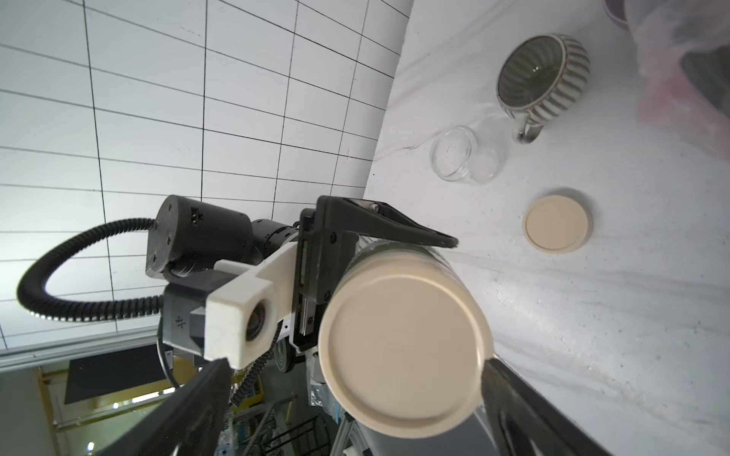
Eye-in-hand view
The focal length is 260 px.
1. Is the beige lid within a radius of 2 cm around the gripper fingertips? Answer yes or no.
no
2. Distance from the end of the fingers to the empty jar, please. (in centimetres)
around 38.9 cm
